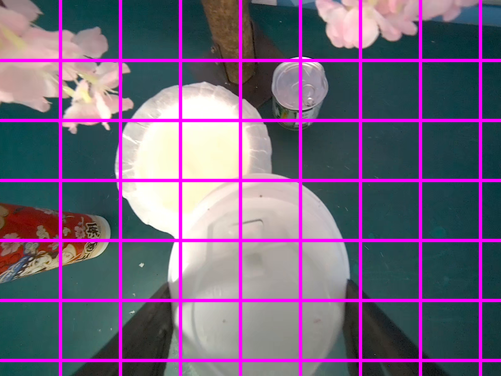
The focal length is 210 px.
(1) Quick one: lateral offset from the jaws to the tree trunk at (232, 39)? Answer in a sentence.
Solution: Seen from the wrist camera, the tree trunk at (232, 39) is offset from the fingertips by 2.8 cm to the left.
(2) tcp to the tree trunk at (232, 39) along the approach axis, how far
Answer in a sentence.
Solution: Along where the gripper points, the separation between its tips and the tree trunk at (232, 39) is 25.6 cm.
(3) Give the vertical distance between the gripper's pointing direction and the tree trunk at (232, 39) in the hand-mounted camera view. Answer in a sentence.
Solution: In gripper coordinates, the vertical delta from the gripper's pointing axis to the tree trunk at (232, 39) is 11.9 cm up.
